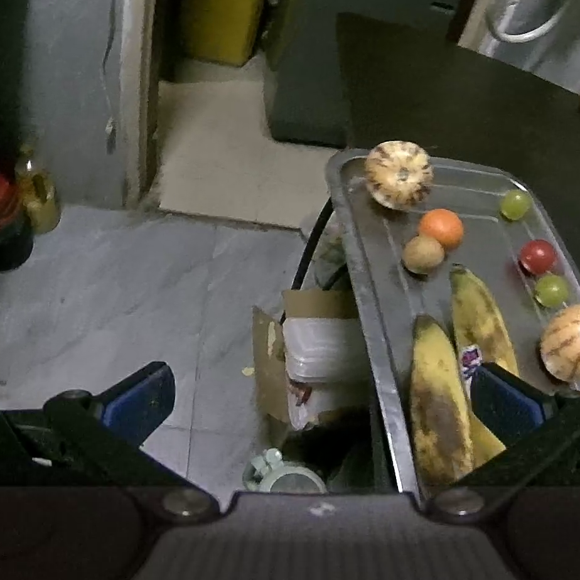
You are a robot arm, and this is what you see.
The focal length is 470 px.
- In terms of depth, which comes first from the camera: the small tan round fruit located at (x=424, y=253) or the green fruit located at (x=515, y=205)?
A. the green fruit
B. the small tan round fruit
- B.
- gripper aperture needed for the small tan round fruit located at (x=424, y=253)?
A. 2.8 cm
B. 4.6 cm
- A.
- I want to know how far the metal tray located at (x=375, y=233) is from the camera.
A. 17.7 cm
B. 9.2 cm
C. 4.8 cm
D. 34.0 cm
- D.
